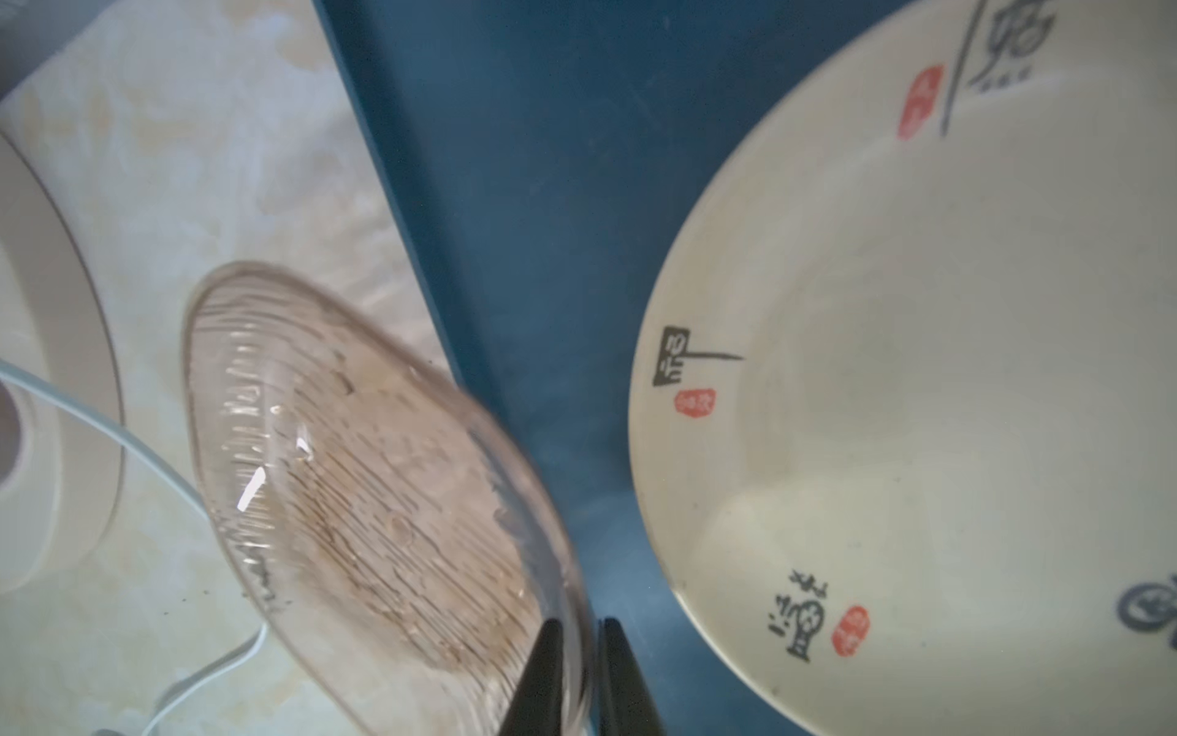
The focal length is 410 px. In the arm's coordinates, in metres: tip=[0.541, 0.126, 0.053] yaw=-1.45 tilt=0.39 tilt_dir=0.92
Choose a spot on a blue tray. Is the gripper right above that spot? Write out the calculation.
Blue tray: at (508, 191)
Spot straight below the gripper: (611, 547)
Offset right in the image ≈ -0.028 m
Offset up in the image ≈ 0.092 m
Image right, in the arm's axes = (cos(yaw), sin(yaw)) = (cos(-1.45), sin(-1.45)) = (0.121, -0.993)
Image up, in the arm's axes = (-sin(yaw), cos(yaw)) = (0.993, 0.121)
Move = offset right * image right + offset up * image up = -0.028 * (0.121, -0.993) + 0.092 * (0.993, 0.121) = (0.088, 0.039) m
Target = tip + move = (0.541, 0.126) + (0.088, 0.039) = (0.629, 0.165) m
Length of the move = sqrt(0.088^2 + 0.039^2) = 0.096 m
Lined up (within 0.02 m)? 0.096 >= 0.02, so no
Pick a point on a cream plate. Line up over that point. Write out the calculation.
Cream plate: at (923, 381)
Spot straight below the gripper: (611, 547)
Offset right in the image ≈ 0.068 m
Offset up in the image ≈ 0.052 m
Image right, in the arm's axes = (cos(yaw), sin(yaw)) = (cos(-1.45), sin(-1.45)) = (0.121, -0.993)
Image up, in the arm's axes = (-sin(yaw), cos(yaw)) = (0.993, 0.121)
Move = offset right * image right + offset up * image up = 0.068 * (0.121, -0.993) + 0.052 * (0.993, 0.121) = (0.060, -0.061) m
Target = tip + move = (0.541, 0.126) + (0.060, -0.061) = (0.601, 0.065) m
Length of the move = sqrt(0.060^2 + (-0.061)^2) = 0.086 m
Lined up before the move (within 0.02 m)? 0.086 >= 0.02, so no
